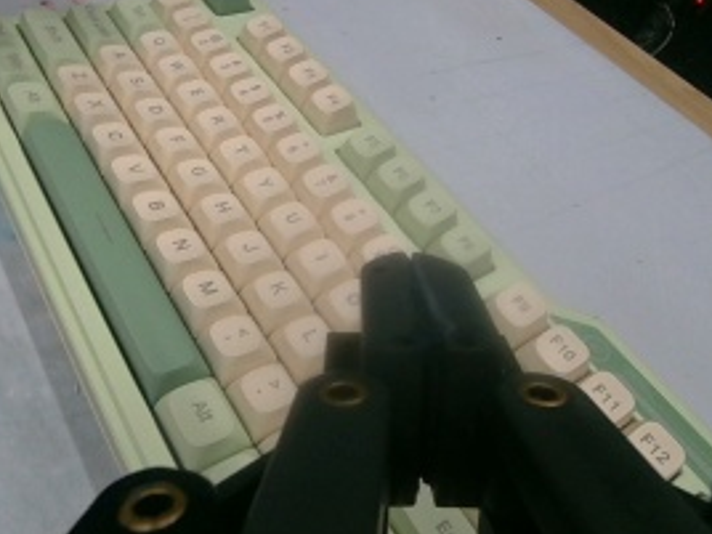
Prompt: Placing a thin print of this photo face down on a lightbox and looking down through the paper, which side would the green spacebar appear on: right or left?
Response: right

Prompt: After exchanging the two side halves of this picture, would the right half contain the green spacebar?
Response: yes

